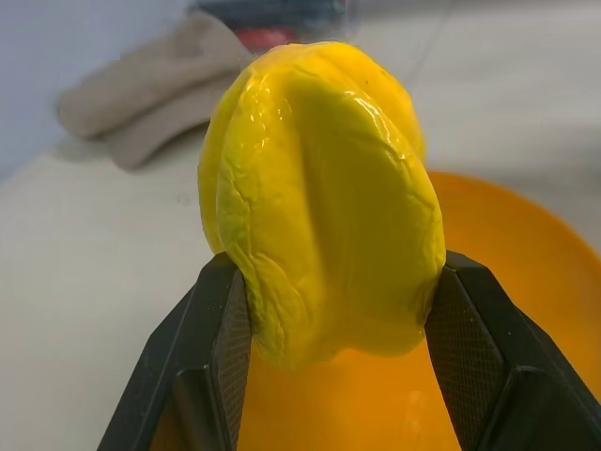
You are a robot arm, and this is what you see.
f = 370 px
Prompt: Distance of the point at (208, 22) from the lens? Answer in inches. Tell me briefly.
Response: Close to 16.6 inches.

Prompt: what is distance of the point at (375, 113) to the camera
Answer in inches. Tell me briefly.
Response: About 2.9 inches from the camera.

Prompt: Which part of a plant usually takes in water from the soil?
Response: The roots usually take in water from the soil.

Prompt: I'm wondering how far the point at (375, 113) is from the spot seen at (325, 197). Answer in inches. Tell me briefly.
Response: 0.8 inches

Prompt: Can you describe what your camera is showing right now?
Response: Two black gripper fingers are holding a shiny, lumpy yellow object above an orange dish on a pale surface, with a blurry grey-brown item behind.

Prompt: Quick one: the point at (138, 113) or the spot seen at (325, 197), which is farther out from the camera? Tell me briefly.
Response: The point at (138, 113).

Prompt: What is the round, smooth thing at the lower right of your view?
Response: It looks like a plate or a shallow dish.

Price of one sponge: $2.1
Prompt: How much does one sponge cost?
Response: One sponge costs $2.1.

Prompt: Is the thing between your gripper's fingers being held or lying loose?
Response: It is being held between the two fingers.

